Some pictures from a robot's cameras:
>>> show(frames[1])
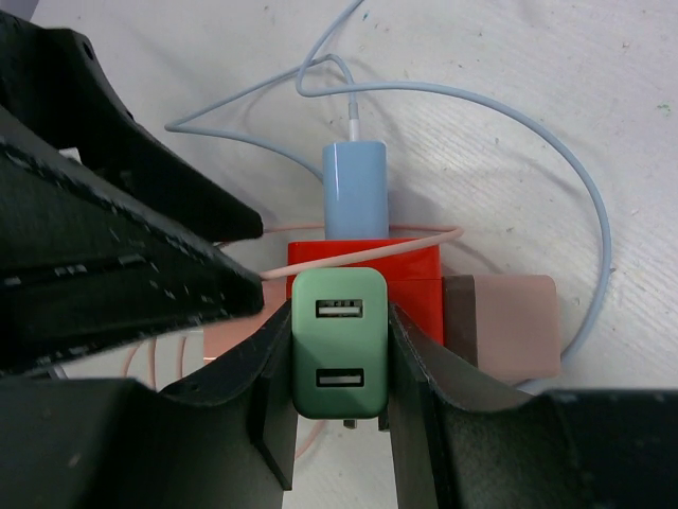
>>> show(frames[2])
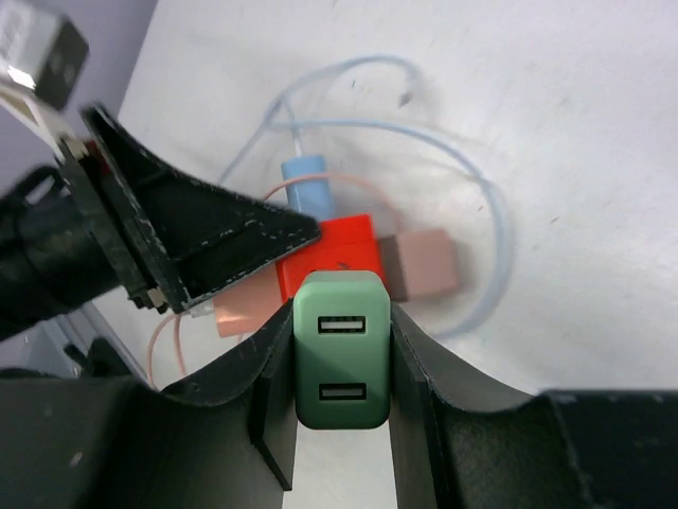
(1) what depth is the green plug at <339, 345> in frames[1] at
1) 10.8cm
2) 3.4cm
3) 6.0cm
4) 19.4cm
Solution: 1
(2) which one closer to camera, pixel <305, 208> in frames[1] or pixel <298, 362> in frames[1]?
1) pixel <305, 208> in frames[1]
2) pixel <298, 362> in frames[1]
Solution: 2
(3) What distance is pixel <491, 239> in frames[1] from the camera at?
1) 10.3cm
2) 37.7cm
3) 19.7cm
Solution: 3
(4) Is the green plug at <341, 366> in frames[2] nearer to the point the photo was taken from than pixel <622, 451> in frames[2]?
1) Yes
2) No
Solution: 2
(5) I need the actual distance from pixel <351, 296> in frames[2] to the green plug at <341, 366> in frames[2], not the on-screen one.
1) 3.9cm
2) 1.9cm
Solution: 2
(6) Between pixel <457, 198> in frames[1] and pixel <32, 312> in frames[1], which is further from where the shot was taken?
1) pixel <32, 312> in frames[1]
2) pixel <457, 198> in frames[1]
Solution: 2
